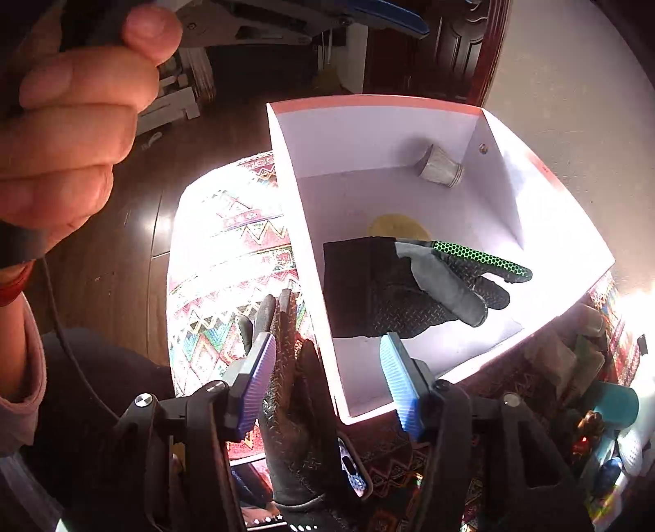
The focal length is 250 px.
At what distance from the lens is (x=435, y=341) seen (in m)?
0.217

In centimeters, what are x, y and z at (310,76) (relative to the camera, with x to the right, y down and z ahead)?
(-11.5, -158.5, 160.4)

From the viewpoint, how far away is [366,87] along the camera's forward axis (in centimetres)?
121.8

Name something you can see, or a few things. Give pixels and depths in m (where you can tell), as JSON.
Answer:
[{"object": "phone", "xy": [352, 467]}, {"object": "silver ribbed cup", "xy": [439, 170], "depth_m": 0.307}]

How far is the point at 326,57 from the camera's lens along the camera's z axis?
141.2 cm

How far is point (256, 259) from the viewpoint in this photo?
26.4 centimetres

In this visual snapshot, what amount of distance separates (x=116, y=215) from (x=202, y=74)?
1188 millimetres

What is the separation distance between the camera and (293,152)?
29.3 cm

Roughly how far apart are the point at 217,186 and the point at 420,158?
0.316 meters

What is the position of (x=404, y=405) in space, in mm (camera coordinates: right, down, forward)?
(30, 51, 81)

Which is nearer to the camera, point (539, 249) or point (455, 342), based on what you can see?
point (455, 342)

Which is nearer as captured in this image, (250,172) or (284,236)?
(284,236)

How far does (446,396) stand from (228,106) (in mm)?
2150

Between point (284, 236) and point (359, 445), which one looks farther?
point (284, 236)

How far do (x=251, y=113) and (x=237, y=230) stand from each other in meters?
1.633

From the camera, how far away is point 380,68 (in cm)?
110.7

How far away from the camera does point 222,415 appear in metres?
0.068

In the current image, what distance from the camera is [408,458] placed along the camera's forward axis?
16.0cm
